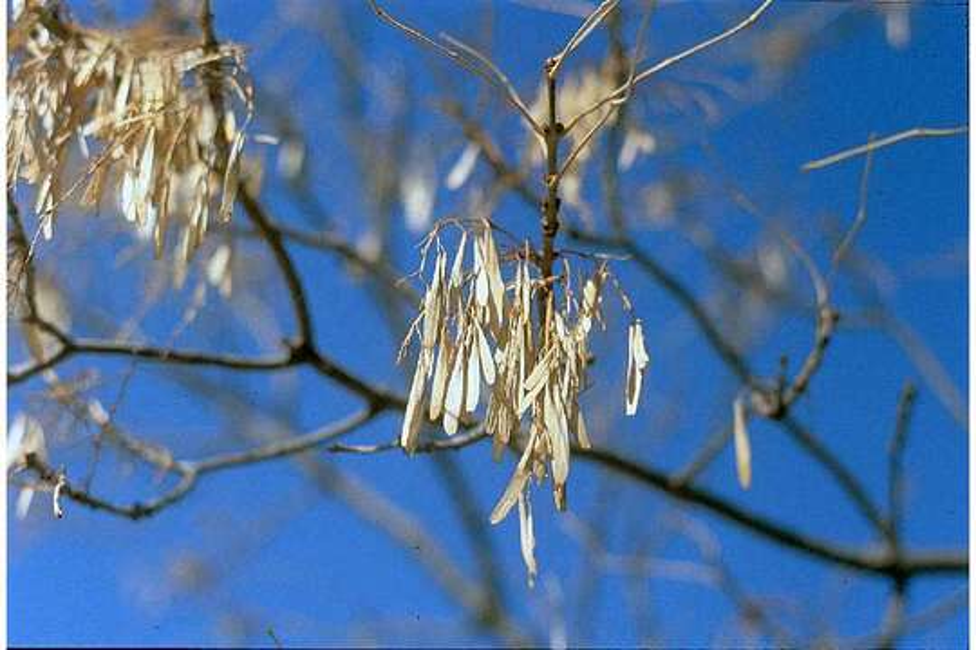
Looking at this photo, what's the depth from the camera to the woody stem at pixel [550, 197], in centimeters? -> 69.6 cm
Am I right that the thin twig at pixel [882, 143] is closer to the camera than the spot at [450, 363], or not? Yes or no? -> No
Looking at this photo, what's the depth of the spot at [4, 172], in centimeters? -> 75.4 cm
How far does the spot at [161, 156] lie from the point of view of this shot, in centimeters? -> 75.8 cm
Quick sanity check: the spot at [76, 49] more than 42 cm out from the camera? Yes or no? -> Yes
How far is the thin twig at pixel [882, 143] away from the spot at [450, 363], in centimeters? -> 21.7 cm
